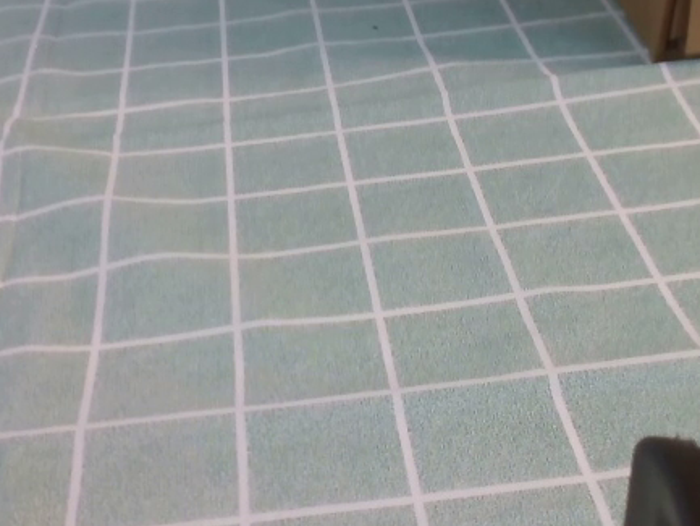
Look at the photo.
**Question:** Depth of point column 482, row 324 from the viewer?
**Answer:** 33.0 cm

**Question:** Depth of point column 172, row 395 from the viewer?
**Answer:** 31.1 cm

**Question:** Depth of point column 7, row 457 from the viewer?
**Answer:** 29.5 cm

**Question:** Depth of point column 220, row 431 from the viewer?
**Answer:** 29.8 cm

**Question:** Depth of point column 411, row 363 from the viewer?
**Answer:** 31.7 cm

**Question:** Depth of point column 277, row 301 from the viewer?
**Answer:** 34.4 cm

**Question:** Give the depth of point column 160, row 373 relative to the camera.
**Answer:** 31.9 cm

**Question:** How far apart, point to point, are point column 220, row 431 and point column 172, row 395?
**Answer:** 2.3 cm

